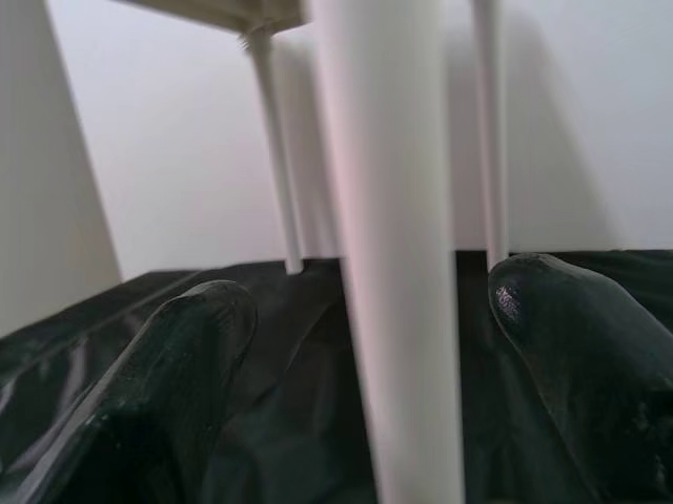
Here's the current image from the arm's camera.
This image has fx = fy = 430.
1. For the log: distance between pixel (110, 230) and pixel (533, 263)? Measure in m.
0.889 m
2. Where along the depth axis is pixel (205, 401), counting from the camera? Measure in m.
0.070 m
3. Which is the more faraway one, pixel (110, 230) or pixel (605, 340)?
pixel (110, 230)
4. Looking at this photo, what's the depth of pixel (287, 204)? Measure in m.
0.674 m
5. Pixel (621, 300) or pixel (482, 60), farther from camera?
pixel (482, 60)
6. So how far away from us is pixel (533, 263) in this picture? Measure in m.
0.095 m
